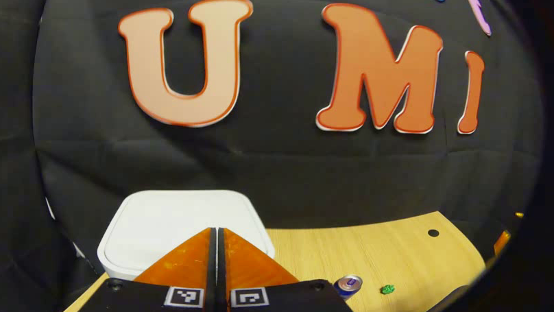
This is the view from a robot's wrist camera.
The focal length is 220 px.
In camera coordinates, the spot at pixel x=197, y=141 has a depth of 51.3 centimeters.
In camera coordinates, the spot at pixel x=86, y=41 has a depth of 33.8 centimeters.
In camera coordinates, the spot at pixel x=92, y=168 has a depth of 46.0 centimeters.
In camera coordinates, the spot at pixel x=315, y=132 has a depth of 52.2 centimeters.
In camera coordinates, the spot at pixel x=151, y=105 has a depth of 45.7 centimeters.
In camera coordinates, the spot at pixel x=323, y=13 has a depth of 38.9 centimeters.
